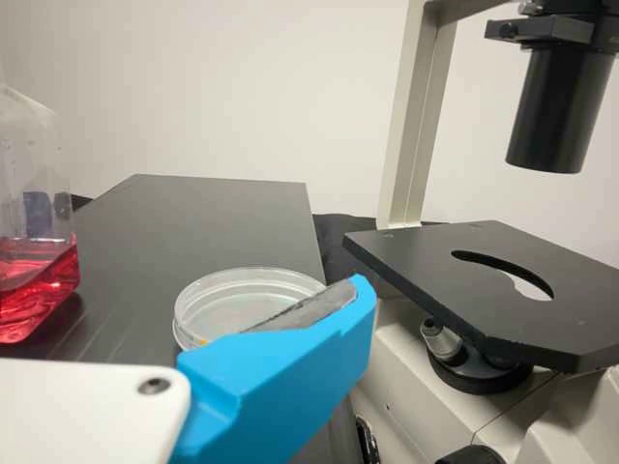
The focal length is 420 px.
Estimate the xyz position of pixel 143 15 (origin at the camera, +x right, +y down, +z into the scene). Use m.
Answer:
(-0.368, -0.476, 0.942)

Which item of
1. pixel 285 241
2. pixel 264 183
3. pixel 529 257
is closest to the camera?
pixel 529 257

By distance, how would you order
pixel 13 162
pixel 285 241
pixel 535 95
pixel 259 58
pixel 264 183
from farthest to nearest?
pixel 259 58 → pixel 264 183 → pixel 285 241 → pixel 535 95 → pixel 13 162

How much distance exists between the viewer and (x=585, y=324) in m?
0.25

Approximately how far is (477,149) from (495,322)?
34.91 inches

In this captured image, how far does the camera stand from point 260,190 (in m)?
0.58

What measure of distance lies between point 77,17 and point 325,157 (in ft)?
2.07

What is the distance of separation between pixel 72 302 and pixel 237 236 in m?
0.16

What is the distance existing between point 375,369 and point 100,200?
1.166ft

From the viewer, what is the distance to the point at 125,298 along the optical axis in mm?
285

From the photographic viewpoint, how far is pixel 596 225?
1082mm

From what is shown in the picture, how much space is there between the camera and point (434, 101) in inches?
15.27

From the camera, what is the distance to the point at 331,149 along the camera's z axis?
103.4 cm

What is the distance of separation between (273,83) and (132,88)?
0.33 m

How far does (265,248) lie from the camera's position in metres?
0.38

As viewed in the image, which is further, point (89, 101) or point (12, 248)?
point (89, 101)

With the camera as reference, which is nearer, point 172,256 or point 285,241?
point 172,256

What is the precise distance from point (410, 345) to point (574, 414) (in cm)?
13.4

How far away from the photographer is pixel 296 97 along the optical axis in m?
0.99

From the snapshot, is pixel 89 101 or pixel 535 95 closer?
pixel 535 95

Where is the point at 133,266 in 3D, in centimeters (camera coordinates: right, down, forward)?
(-13.8, 2.8, 33.1)

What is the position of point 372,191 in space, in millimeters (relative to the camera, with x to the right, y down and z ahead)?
(160, -100, 1070)

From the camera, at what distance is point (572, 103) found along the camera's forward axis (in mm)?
256
